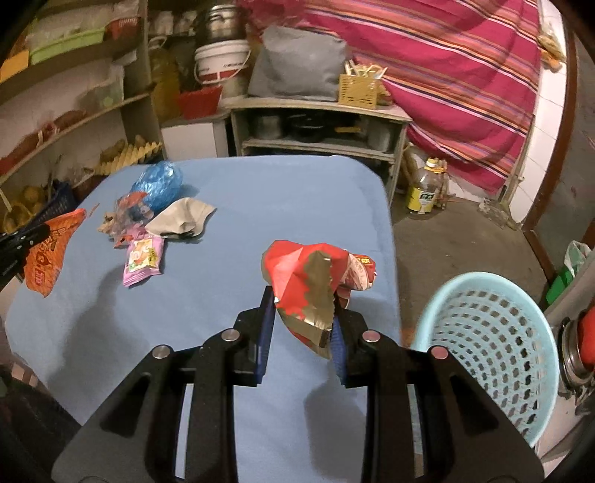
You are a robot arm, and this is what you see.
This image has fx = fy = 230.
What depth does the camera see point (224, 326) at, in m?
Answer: 0.21 m, roughly.
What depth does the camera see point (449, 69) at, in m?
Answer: 0.77 m, roughly.
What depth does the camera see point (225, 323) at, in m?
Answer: 0.21 m, roughly.
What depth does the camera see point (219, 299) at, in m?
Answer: 0.24 m, roughly.
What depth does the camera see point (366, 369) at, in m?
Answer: 0.06 m, roughly.
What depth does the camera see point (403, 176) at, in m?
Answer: 1.17 m, roughly.
